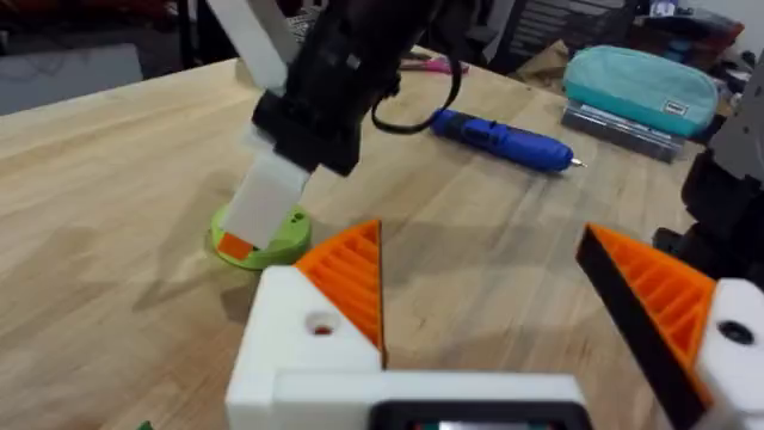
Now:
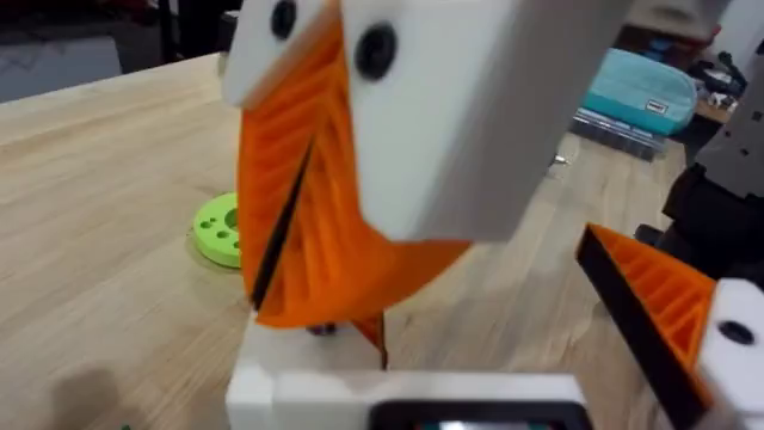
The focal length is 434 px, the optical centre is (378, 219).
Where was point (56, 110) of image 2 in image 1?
[80, 115]
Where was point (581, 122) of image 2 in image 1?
[598, 124]
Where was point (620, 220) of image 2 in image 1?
[638, 223]
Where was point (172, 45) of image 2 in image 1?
[191, 51]
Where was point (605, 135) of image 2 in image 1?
[622, 137]
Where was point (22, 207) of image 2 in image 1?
[48, 209]
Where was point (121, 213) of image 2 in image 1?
[141, 215]
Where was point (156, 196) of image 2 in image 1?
[176, 199]
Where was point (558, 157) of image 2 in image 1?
[573, 159]
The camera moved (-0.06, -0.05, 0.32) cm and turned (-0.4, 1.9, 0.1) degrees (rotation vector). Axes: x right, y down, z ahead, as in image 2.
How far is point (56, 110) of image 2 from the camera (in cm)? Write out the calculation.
Match in image 1: (80, 115)
Lens distortion: small
Corrected for the turn = (80, 115) rotated by (0.4, -1.9, -0.1) degrees = (58, 110)
Disparity in x = 58 - 56 = 2 px, too small to triangulate
Estimated depth ≈ 51.0 cm
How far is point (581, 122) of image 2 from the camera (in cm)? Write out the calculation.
Match in image 1: (598, 124)
Lens distortion: small
Corrected for the turn = (598, 124) rotated by (0.4, -1.9, -0.1) degrees = (580, 122)
Disparity in x = 580 - 581 = -1 px, too small to triangulate
Estimated depth ≈ 73.8 cm
